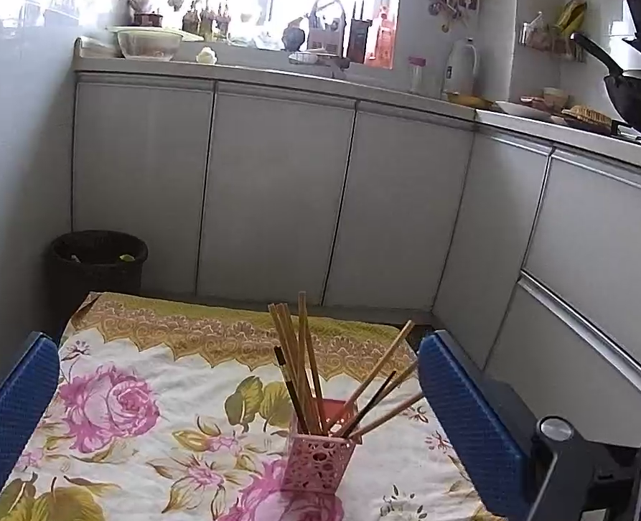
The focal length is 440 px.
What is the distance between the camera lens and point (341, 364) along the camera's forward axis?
0.75 meters

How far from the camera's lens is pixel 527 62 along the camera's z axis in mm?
1483

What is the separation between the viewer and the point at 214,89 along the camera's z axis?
1.12 m

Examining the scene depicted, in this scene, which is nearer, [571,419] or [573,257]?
[571,419]

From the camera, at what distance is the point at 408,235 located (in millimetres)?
1408

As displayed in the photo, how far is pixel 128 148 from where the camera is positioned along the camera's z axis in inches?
44.48

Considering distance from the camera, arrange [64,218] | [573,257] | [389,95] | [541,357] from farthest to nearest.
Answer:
[389,95]
[64,218]
[541,357]
[573,257]

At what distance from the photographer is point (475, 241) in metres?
1.31

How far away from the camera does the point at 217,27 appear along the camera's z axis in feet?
5.16

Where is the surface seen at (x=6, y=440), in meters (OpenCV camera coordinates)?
(-0.065, 0.042, 0.072)

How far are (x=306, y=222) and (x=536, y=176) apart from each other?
0.68m

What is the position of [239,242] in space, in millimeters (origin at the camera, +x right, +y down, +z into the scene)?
(-241, -52, 1304)

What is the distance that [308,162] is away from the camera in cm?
125.0

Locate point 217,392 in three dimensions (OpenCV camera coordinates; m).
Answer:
(-0.144, 0.197, 0.619)

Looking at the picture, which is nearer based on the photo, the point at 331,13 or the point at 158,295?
the point at 158,295

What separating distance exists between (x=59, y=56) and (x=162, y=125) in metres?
0.35

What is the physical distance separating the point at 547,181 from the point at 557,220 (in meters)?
0.10

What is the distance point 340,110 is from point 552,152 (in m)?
0.60

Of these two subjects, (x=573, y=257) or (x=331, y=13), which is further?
(x=331, y=13)

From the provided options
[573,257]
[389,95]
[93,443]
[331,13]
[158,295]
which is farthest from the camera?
[331,13]

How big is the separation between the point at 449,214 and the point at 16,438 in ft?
4.70

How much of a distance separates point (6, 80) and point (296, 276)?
3.245ft

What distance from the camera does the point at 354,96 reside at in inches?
47.32
